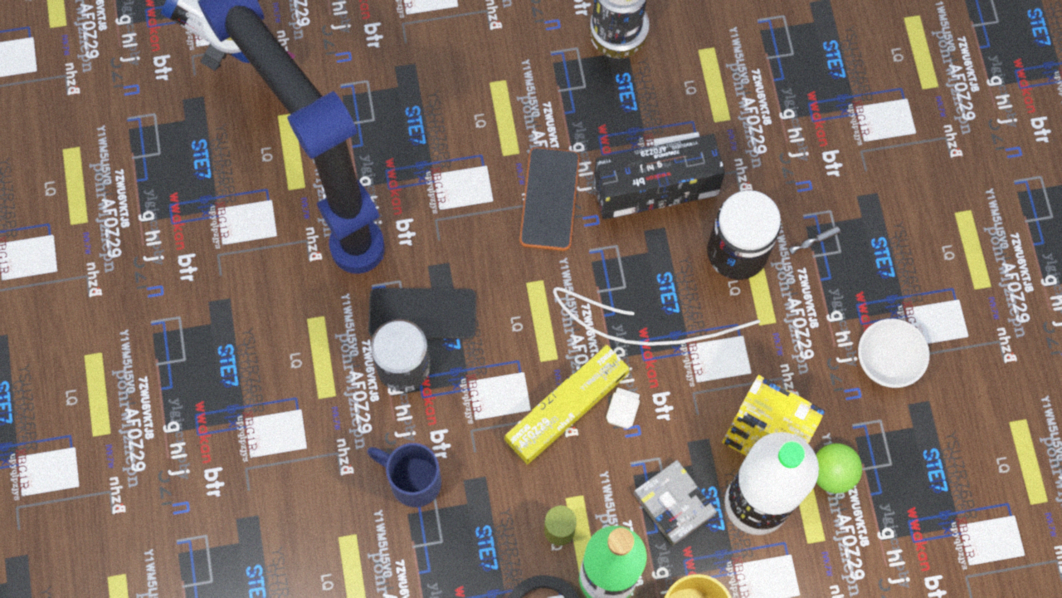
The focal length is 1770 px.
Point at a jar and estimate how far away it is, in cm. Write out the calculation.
Pixel: (743, 235)
Edges: (713, 225), (773, 245)
Span in pixels = √((773 − 713)² + (245 − 225)²) = 63 px
Real span ≈ 8.5 cm
Depth = focal length × real span / span in pixels = 1770 × 8.5 / 63 = 238.8 cm
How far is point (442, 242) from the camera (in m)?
2.50
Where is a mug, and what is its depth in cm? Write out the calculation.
Pixel: (411, 473)
Edges: (397, 448), (431, 501)
Span in pixels = √((431 − 397)² + (501 − 448)²) = 63 px
Real span ≈ 8.3 cm
Depth = focal length × real span / span in pixels = 1770 × 8.3 / 63 = 233.2 cm
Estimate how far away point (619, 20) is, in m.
2.48
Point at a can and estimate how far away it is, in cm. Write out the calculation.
Pixel: (401, 355)
Edges: (374, 362), (428, 348)
Span in pixels = √((428 − 374)² + (362 − 348)²) = 56 px
Real span ≈ 7.2 cm
Depth = focal length × real span / span in pixels = 1770 × 7.2 / 56 = 227.6 cm
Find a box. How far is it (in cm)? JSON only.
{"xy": [771, 416], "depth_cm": 226.5}
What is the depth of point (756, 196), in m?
2.38
